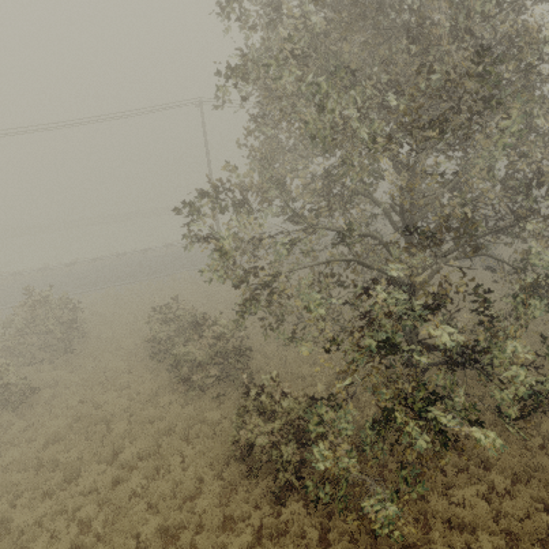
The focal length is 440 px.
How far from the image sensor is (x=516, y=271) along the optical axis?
13.0m

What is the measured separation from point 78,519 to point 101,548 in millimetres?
1694

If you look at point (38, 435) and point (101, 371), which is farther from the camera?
point (101, 371)

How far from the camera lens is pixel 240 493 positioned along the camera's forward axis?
40.4ft

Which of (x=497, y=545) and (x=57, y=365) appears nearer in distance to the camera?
(x=497, y=545)

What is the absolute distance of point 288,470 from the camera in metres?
11.8

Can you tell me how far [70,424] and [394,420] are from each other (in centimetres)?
1256

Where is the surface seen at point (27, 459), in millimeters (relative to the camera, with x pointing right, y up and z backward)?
(-7467, -5560, -14924)

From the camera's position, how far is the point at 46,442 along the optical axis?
54.0ft

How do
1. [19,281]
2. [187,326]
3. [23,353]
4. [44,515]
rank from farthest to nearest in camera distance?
1. [19,281]
2. [23,353]
3. [187,326]
4. [44,515]

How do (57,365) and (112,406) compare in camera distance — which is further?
(57,365)

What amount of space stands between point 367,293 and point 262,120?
5412mm

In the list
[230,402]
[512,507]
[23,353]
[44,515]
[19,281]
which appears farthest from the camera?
[19,281]

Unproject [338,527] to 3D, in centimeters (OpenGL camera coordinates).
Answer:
(158, -590, -1089)

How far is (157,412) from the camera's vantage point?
1649cm

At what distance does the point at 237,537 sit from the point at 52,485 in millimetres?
6481

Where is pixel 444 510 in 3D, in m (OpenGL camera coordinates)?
(4.13, -5.57, -10.75)

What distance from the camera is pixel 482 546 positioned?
32.2ft

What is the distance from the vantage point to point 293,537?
11.1 meters

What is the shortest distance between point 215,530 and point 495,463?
740cm

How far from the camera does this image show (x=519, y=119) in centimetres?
649

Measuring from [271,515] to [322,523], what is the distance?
1.30 m
